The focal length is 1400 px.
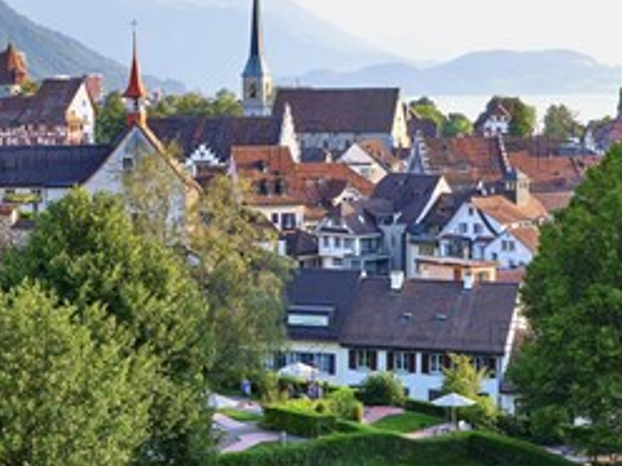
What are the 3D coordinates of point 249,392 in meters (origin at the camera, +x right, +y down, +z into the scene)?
(-2.16, 5.60, 48.96)

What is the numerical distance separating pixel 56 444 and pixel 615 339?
645 inches

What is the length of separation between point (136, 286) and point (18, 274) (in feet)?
9.20

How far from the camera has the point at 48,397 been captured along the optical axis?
2286cm

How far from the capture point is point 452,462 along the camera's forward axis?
38.1 m

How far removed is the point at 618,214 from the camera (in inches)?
1412

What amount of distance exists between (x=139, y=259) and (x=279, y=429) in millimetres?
10794

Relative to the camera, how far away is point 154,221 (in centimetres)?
4896

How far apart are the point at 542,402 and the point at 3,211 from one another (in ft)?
140

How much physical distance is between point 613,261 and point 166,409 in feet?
40.7

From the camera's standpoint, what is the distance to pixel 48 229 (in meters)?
30.7

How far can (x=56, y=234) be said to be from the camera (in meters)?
30.6

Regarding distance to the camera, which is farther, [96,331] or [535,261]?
[535,261]

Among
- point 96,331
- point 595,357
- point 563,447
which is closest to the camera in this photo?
point 96,331

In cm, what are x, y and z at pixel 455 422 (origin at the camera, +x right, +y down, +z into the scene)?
(451, 595, 4406)

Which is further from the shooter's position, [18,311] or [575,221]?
[575,221]

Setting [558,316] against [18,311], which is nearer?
[18,311]

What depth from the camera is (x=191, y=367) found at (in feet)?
99.8

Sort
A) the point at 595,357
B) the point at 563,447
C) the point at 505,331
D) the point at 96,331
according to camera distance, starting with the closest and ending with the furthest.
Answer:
the point at 96,331 < the point at 595,357 < the point at 563,447 < the point at 505,331

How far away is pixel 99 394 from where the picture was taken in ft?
77.9

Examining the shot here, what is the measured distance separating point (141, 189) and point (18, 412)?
89.6ft

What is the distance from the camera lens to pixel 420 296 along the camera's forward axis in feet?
190

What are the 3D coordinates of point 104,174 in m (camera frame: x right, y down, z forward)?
(-11.81, -3.36, 79.49)
